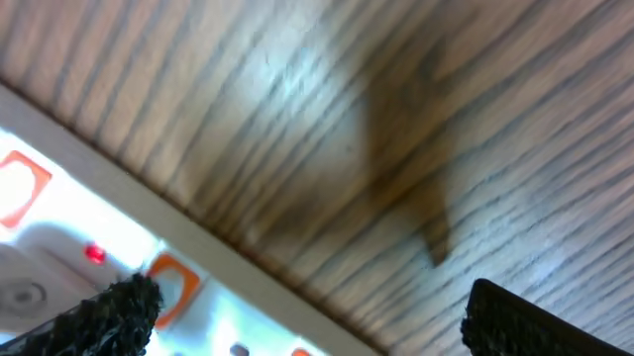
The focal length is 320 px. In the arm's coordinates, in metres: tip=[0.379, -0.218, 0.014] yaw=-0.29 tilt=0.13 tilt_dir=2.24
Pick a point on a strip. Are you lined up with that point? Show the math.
Strip: pixel (110, 232)
Where the gripper would land: (321, 250)
Error right in the image ≈ -0.064 m
Error up in the image ≈ 0.014 m
Image right, in the arm's axes = (cos(yaw), sin(yaw)) = (cos(-0.29), sin(-0.29)) = (0.958, -0.286)
Image up, in the arm's axes = (-sin(yaw), cos(yaw)) = (0.286, 0.958)
Move = error right · image right + error up · image up = -0.064 · (0.958, -0.286) + 0.014 · (0.286, 0.958) = (-0.057, 0.032) m
Target = tip + move = (0.379, -0.218) + (-0.057, 0.032) = (0.322, -0.186) m
Length of the move = √((-0.057)² + 0.032²) = 0.065 m
Lined up (within 0.02 m)? 0.065 ≥ 0.02, so no
